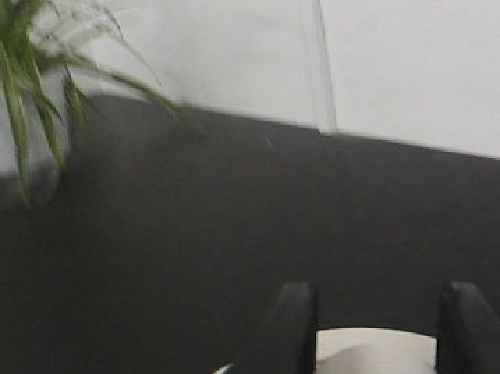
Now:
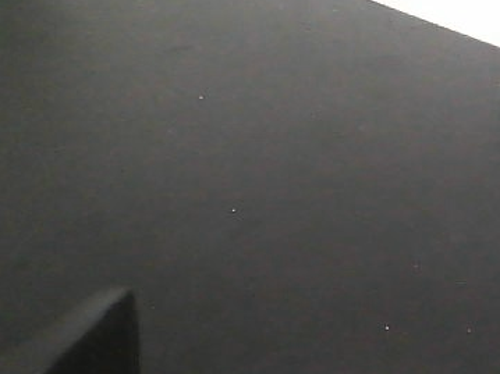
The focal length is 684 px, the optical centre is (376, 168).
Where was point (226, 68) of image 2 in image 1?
[317, 258]
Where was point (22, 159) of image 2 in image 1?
out of view
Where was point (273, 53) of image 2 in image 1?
[349, 229]
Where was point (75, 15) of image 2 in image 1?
[161, 235]
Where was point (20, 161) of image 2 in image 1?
out of view
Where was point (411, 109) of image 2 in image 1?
[497, 259]
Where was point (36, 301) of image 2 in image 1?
out of view
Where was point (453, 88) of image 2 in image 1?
out of view
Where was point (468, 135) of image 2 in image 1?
out of view
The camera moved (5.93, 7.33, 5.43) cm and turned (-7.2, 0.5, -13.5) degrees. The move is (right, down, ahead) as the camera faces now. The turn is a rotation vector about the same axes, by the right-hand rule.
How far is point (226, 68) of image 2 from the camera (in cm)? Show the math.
Same point in image 1: (317, 258)
Lens distortion: small
Corrected for the turn = (317, 258) rotated by (7.2, -0.5, 13.5) degrees = (302, 156)
Shift in y = 156 − 68 = 88 px
Pixels from centre = 156 − 168 = -12 px
Depth = (focal length × move down − pixels from centre × move ahead) / shift = (684 × 7.33 − (-12) × 5.43) / 88 = (5013.72 − (-65.16)) / 88 = 5078.88 / 88 = 57.7 cm
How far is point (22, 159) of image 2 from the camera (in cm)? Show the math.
Same point in image 1: out of view, so can't triangulate
Depth by eye ≈ 40.4 cm
